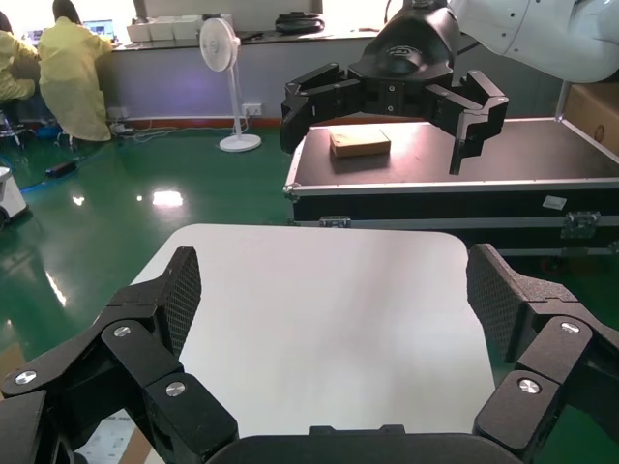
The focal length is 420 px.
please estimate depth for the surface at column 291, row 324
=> 23.9 inches
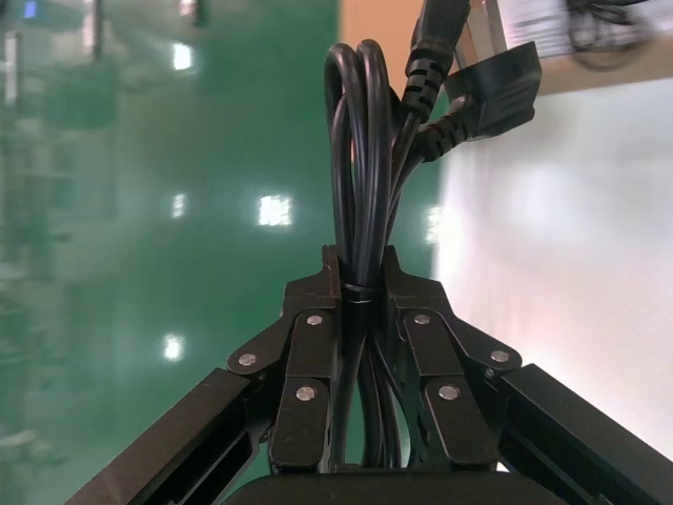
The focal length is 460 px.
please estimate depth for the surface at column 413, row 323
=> 4.8 inches
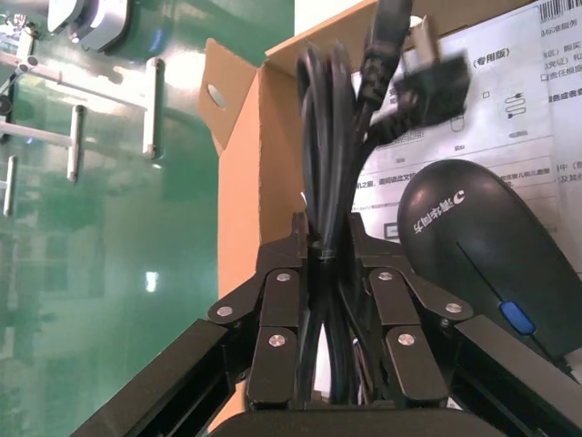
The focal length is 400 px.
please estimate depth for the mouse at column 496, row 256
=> 6.5 inches
